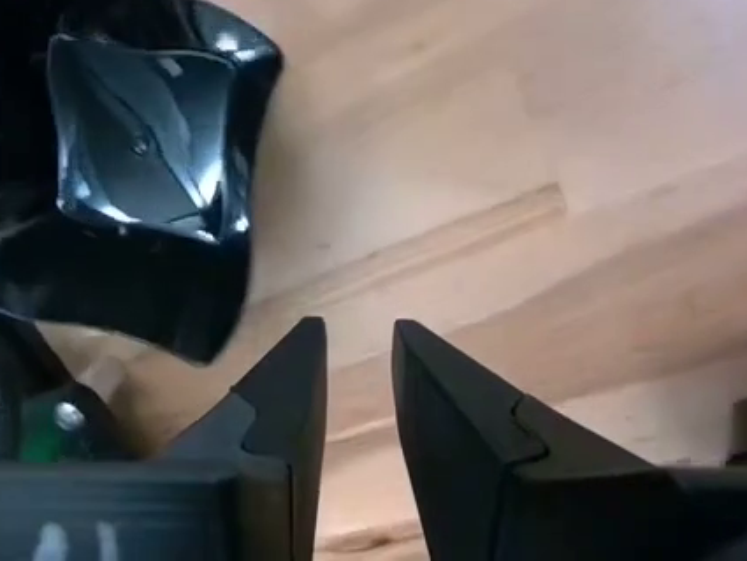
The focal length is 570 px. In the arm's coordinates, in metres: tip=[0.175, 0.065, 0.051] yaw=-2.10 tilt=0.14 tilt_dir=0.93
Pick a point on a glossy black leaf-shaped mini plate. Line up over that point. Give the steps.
Glossy black leaf-shaped mini plate: at (87, 85)
Going straight down, the gripper lands at: (379, 246)
Gap right in the image ~ -0.083 m
Gap up in the image ~ 0.045 m
Image right, in the arm's axes = (cos(yaw), sin(yaw)) = (cos(-2.10), sin(-2.10)) = (-0.505, -0.863)
Image up, in the arm's axes = (-sin(yaw), cos(yaw)) = (0.863, -0.505)
Move = gap right * image right + gap up * image up = -0.083 * (-0.505, -0.863) + 0.045 * (0.863, -0.505) = (0.081, 0.049) m
Target = tip + move = (0.175, 0.065) + (0.081, 0.049) = (0.256, 0.114) m
Length of the move = sqrt(0.081**2 + 0.049**2) = 0.095 m
Lined up to begin with (within 0.02 m)? 0.095 >= 0.02, so no
